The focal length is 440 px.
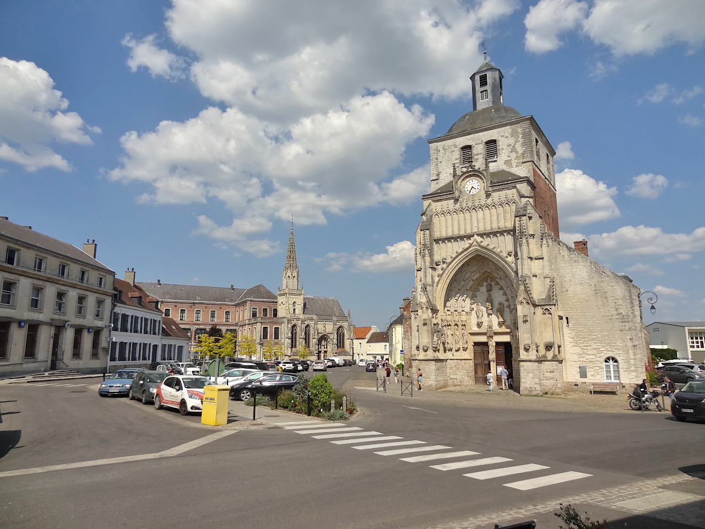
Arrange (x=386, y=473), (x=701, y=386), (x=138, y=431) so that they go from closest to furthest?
1. (x=386, y=473)
2. (x=138, y=431)
3. (x=701, y=386)

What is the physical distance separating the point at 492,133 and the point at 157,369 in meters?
30.2

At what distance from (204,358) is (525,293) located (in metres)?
34.1

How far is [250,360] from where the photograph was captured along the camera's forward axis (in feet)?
133

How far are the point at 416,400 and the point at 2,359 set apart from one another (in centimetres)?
2445

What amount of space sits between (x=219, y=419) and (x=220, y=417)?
0.05 meters

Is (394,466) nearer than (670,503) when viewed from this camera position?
No

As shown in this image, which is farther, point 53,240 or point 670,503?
point 53,240

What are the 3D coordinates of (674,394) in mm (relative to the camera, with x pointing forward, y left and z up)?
(16297, -11852, -4796)

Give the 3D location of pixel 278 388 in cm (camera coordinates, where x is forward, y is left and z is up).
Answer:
(2098, 351, -586)

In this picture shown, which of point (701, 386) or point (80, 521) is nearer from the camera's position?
point (80, 521)

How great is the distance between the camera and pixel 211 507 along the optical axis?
245 inches

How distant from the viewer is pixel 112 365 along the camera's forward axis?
37.4 meters

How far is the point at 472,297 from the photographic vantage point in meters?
30.6

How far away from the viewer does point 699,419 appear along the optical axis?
15.7m

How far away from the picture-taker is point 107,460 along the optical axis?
8875mm

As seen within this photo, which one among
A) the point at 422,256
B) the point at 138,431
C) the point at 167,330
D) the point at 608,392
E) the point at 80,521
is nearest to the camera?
the point at 80,521

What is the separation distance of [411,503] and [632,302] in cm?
2368

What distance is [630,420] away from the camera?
16031 mm

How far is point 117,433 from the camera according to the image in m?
11.8

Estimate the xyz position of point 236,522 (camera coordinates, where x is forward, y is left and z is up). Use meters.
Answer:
(5.71, 1.50, -3.33)

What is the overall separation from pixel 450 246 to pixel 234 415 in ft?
61.5

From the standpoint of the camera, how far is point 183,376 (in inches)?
638
